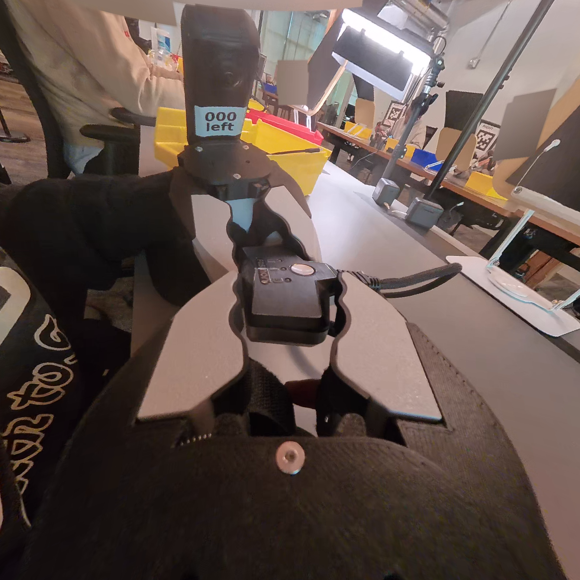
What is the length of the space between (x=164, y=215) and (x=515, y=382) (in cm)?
43.6

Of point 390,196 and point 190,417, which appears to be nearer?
point 190,417

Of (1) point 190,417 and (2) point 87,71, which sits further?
(2) point 87,71

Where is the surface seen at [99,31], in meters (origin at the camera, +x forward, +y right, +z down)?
(0.596, -0.465, -0.632)

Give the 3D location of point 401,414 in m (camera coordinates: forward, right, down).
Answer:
(0.062, 0.028, 0.032)

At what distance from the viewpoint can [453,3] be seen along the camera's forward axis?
13.933 ft

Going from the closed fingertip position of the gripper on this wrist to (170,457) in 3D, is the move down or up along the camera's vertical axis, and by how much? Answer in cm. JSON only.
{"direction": "down", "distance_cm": 4.2}

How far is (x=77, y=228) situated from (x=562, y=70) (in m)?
5.59

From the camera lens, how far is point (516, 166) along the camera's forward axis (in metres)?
0.46

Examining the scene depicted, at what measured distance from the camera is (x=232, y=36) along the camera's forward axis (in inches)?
5.46

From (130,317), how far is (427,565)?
4.042ft

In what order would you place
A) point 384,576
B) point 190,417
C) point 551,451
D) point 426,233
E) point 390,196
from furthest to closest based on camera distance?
point 390,196, point 426,233, point 551,451, point 190,417, point 384,576

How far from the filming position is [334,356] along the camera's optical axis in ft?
0.26

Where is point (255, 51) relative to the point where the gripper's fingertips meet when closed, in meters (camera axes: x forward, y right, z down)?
(0.005, -0.021, -0.138)

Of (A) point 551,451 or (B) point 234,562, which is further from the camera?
(A) point 551,451

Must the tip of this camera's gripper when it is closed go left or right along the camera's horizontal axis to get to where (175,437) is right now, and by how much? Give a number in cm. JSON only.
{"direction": "left", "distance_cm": 2.6}

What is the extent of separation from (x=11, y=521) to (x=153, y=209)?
228mm

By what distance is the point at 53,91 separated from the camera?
0.69 meters

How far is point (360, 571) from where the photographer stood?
3.7 cm

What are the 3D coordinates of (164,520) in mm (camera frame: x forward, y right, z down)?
(42, -21, 39)

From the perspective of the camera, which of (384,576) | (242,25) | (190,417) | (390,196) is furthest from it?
(390,196)

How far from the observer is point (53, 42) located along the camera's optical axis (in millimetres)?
624

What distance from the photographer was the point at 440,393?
2.65 inches

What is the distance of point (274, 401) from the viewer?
186mm

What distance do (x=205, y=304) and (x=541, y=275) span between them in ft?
9.72

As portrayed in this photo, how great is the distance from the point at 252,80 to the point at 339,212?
1.420ft

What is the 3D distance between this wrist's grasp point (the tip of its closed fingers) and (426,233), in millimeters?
629
